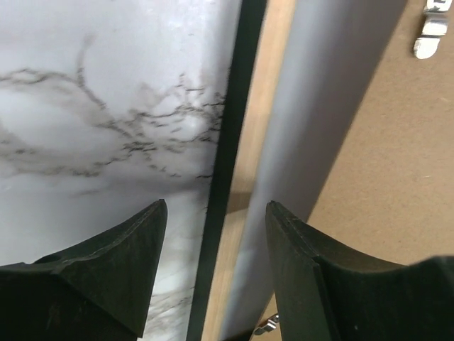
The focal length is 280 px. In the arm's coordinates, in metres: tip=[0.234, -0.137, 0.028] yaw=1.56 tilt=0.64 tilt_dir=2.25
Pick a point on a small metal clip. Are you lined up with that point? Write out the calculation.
Small metal clip: at (435, 24)
Where the gripper would land, going straight down: (203, 193)
Offset right in the picture: about 0.096 m
Offset up in the picture: about 0.087 m
Picture right, in the arm's axes = (cos(yaw), sin(yaw)) = (cos(1.56), sin(1.56)) = (0.011, 1.000)
Picture up, in the arm's axes = (-sin(yaw), cos(yaw)) = (-1.000, 0.011)
Move = offset right * picture right + offset up * picture up = 0.096 * (0.011, 1.000) + 0.087 * (-1.000, 0.011) = (-0.086, 0.097) m
Goal = tip + move = (0.234, -0.137) + (-0.086, 0.097) = (0.148, -0.040) m
Length of the move = sqrt((-0.086)^2 + 0.097^2) = 0.130 m
Lined up (within 0.02 m)? 0.130 >= 0.02, so no
